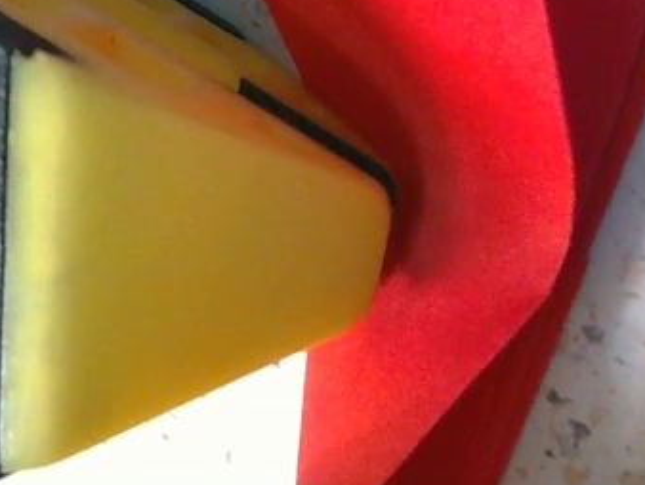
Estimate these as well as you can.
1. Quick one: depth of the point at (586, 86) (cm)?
7.3 cm
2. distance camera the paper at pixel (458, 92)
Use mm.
75 mm
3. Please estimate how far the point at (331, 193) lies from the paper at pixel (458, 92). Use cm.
1.7 cm
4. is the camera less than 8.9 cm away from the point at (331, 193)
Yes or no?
yes
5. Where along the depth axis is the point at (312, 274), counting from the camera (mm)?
71 mm
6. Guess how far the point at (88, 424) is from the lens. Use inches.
2.4 in
